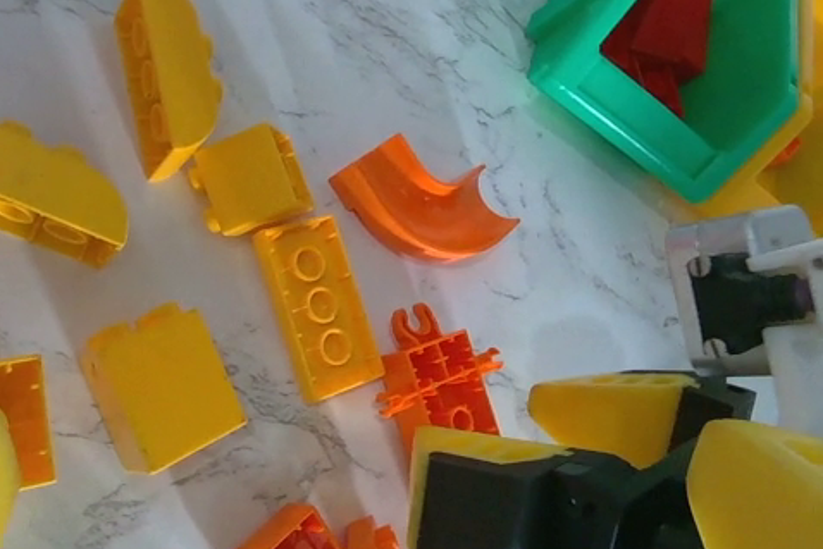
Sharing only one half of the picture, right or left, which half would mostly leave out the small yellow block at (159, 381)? right
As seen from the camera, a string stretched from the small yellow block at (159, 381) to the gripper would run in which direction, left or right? right
